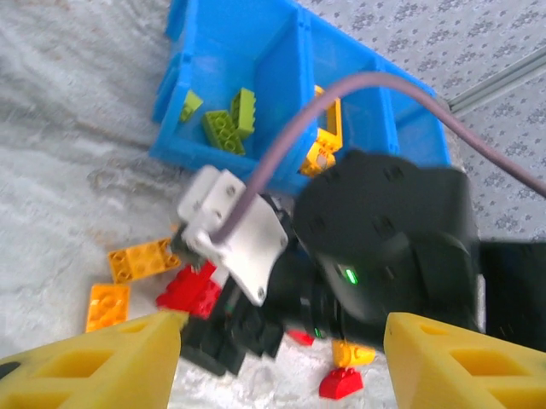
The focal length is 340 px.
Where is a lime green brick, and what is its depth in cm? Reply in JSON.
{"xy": [218, 127], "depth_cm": 41.3}
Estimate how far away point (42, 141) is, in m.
0.322
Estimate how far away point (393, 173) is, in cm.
13.8
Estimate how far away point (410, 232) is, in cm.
11.8
